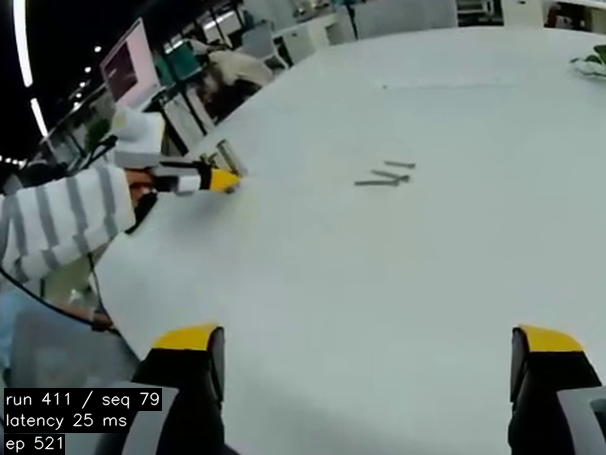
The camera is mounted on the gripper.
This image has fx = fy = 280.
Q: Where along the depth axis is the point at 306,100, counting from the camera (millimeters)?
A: 603 mm
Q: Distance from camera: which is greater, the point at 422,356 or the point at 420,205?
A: the point at 420,205
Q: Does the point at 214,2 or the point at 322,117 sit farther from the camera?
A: the point at 214,2
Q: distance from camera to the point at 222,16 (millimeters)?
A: 4488 mm
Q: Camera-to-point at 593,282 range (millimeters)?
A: 124 mm
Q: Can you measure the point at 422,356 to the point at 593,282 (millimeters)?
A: 146 mm
